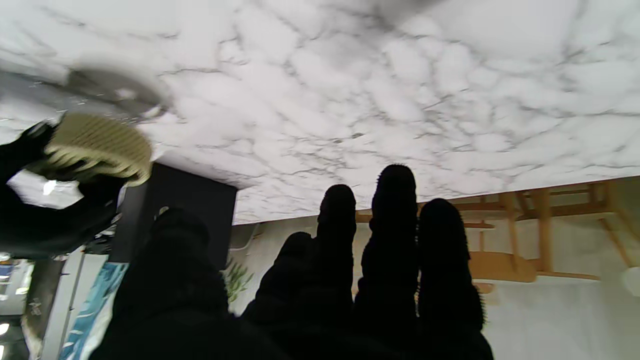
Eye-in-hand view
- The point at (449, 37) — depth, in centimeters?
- 16.7cm.
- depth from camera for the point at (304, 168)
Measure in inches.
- 15.3in.
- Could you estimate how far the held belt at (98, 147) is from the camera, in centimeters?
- 21.0cm.
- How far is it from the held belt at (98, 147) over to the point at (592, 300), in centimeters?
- 73.7cm.
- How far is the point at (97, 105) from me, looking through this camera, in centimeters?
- 26.4cm.
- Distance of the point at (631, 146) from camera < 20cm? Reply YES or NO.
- NO.
